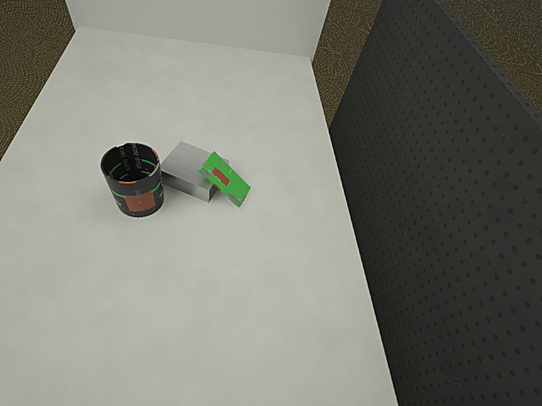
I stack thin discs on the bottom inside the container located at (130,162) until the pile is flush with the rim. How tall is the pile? ~82 millimeters
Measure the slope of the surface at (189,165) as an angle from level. ~0°
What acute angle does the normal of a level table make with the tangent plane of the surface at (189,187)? ~1°
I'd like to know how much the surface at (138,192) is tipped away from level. ~89°
